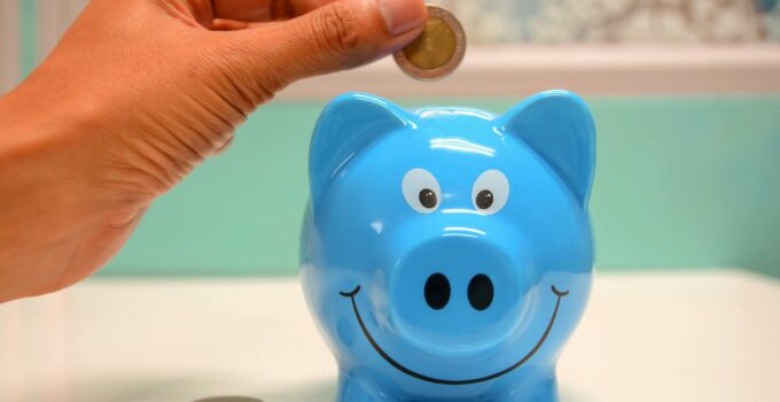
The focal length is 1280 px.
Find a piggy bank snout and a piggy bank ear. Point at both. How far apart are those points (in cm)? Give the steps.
Piggy bank snout: at (455, 295), depth ≈ 39.5 cm
Piggy bank ear: at (558, 136), depth ≈ 42.6 cm
Difference in the image plane ≈ 6.2 cm
Depth difference = 42.6 - 39.5 = 3.1 cm
Straight-line distance = sqrt(difference in the image plane^2 + depth difference^2) = sqrt(6.2^2 + 3.1^2) = 6.9 cm
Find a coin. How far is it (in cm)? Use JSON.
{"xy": [434, 47], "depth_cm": 46.9}
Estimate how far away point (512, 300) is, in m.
0.396
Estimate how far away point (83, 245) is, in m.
0.474
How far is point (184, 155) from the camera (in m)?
0.465
